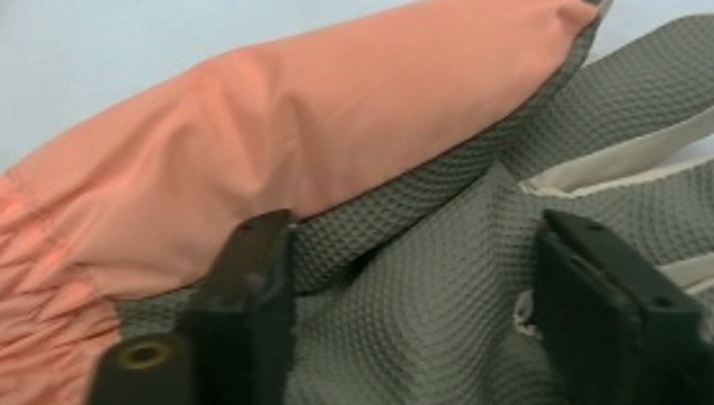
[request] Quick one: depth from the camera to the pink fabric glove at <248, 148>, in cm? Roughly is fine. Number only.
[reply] 10
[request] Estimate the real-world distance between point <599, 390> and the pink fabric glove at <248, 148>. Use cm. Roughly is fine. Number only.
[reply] 7
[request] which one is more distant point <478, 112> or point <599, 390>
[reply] point <478, 112>
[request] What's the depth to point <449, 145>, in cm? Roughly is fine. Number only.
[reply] 10
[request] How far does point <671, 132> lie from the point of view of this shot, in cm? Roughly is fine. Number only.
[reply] 11
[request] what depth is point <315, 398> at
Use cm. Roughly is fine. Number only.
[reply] 9
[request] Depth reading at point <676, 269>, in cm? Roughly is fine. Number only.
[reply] 10
